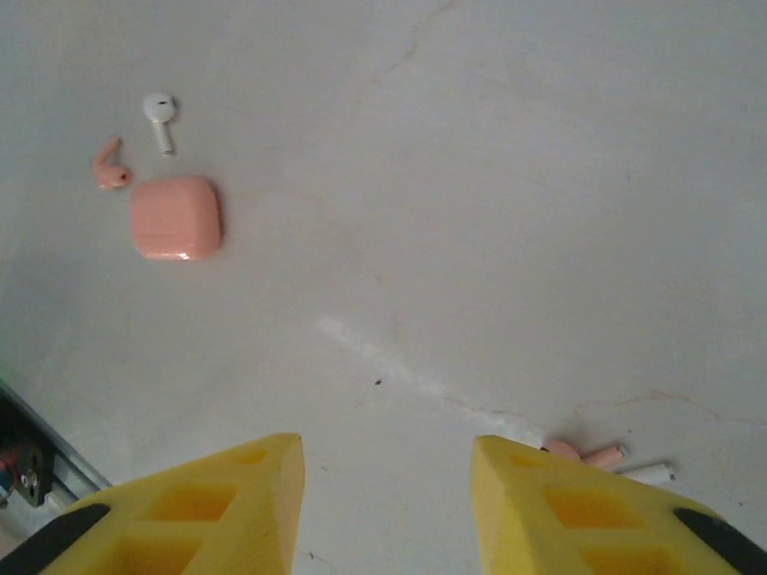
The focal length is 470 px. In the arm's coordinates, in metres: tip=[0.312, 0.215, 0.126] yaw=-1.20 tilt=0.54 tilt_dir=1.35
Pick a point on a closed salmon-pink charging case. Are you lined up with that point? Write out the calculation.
Closed salmon-pink charging case: pixel (176, 216)
Going straight down, the gripper lands at: (510, 327)
Gap right in the image ≈ -0.172 m
Gap up in the image ≈ 0.043 m
Image right, in the arm's axes = (cos(yaw), sin(yaw)) = (cos(-1.20), sin(-1.20)) = (0.362, -0.932)
Image up, in the arm's axes = (-sin(yaw), cos(yaw)) = (0.932, 0.362)
Move = gap right · image right + gap up · image up = -0.172 · (0.362, -0.932) + 0.043 · (0.932, 0.362) = (-0.022, 0.176) m
Target = tip + move = (0.312, 0.215) + (-0.022, 0.176) = (0.290, 0.391) m
Distance to move = √((-0.022)² + 0.176²) = 0.177 m
Lined up (within 0.02 m)? 0.177 ≥ 0.02, so no
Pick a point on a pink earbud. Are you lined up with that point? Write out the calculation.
Pink earbud: pixel (109, 174)
Going straight down, the gripper lands at: (510, 327)
Gap right in the image ≈ -0.239 m
Gap up in the image ≈ 0.067 m
Image right, in the arm's axes = (cos(yaw), sin(yaw)) = (cos(-1.20), sin(-1.20)) = (0.362, -0.932)
Image up, in the arm's axes = (-sin(yaw), cos(yaw)) = (0.932, 0.362)
Move = gap right · image right + gap up · image up = -0.239 · (0.362, -0.932) + 0.067 · (0.932, 0.362) = (-0.024, 0.247) m
Target = tip + move = (0.312, 0.215) + (-0.024, 0.247) = (0.288, 0.462) m
Distance to move = √((-0.024)² + 0.247²) = 0.248 m
Lined up (within 0.02 m)? 0.248 ≥ 0.02, so no
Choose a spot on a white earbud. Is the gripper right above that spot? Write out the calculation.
White earbud: pixel (159, 117)
Going straight down, the gripper lands at: (510, 327)
Gap right in the image ≈ -0.196 m
Gap up in the image ≈ 0.097 m
Image right, in the arm's axes = (cos(yaw), sin(yaw)) = (cos(-1.20), sin(-1.20)) = (0.362, -0.932)
Image up, in the arm's axes = (-sin(yaw), cos(yaw)) = (0.932, 0.362)
Move = gap right · image right + gap up · image up = -0.196 · (0.362, -0.932) + 0.097 · (0.932, 0.362) = (0.019, 0.218) m
Target = tip + move = (0.312, 0.215) + (0.019, 0.218) = (0.331, 0.433) m
Distance to move = √(0.019² + 0.218²) = 0.219 m
Lined up (within 0.02 m)? 0.219 ≥ 0.02, so no
